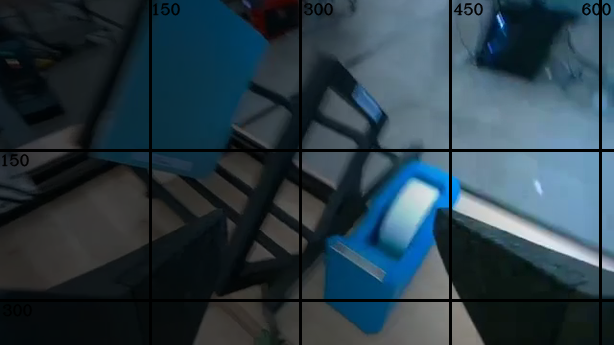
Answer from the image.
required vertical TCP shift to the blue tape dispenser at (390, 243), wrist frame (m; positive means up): -0.061
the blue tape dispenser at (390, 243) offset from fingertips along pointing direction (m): 0.079
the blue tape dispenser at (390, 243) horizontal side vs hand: right
